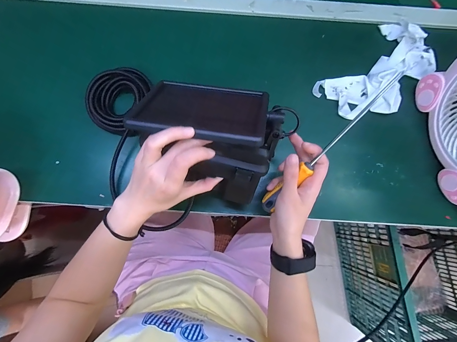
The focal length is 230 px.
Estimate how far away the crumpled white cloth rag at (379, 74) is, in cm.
43.9
